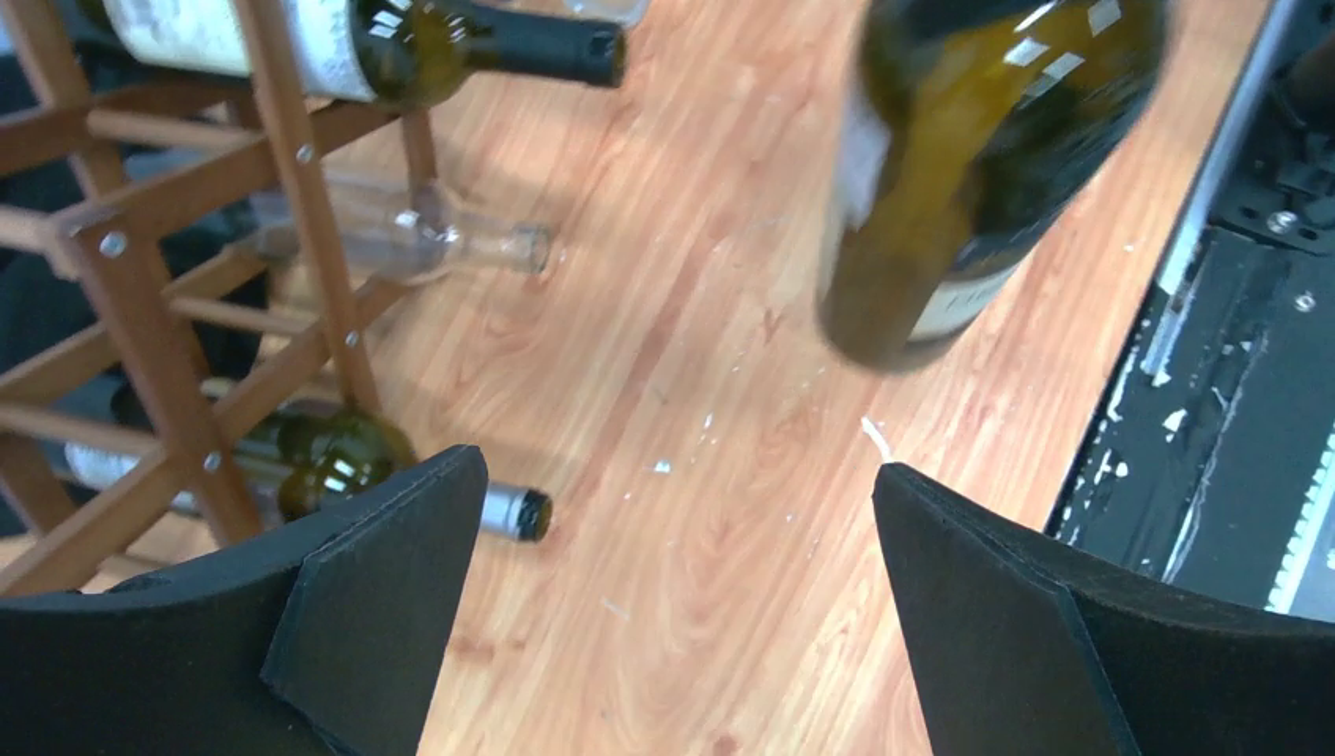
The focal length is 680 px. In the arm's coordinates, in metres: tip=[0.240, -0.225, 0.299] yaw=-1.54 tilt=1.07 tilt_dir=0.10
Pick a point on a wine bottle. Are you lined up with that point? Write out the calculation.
Wine bottle: at (976, 158)
Where the gripper would land if lowered vertically: (737, 503)
Error right in the image ≈ 0.072 m
Error up in the image ≈ 0.079 m
Image right, in the arm's axes = (cos(yaw), sin(yaw)) = (cos(-1.54), sin(-1.54)) = (0.031, -1.000)
Image up, in the arm's axes = (-sin(yaw), cos(yaw)) = (1.000, 0.031)
Move = error right × image right + error up × image up = 0.072 × (0.031, -1.000) + 0.079 × (1.000, 0.031) = (0.081, -0.070) m
Goal = tip + move = (0.240, -0.225) + (0.081, -0.070) = (0.321, -0.295) m
Length of the move = √(0.081² + (-0.070)²) = 0.107 m
Lined up (within 0.02 m)? 0.107 ≥ 0.02, so no
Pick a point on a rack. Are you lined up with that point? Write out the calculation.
Rack: at (156, 298)
Where the gripper would land if lowered vertically: (737, 503)
Error right in the image ≈ -0.210 m
Error up in the image ≈ 0.067 m
Image right, in the arm's axes = (cos(yaw), sin(yaw)) = (cos(-1.54), sin(-1.54)) = (0.031, -1.000)
Image up, in the arm's axes = (-sin(yaw), cos(yaw)) = (1.000, 0.031)
Move = error right × image right + error up × image up = -0.210 × (0.031, -1.000) + 0.067 × (1.000, 0.031) = (0.060, 0.212) m
Goal = tip + move = (0.240, -0.225) + (0.060, 0.212) = (0.300, -0.013) m
Length of the move = √(0.060² + 0.212²) = 0.220 m
Lined up (within 0.02 m)? 0.220 ≥ 0.02, so no
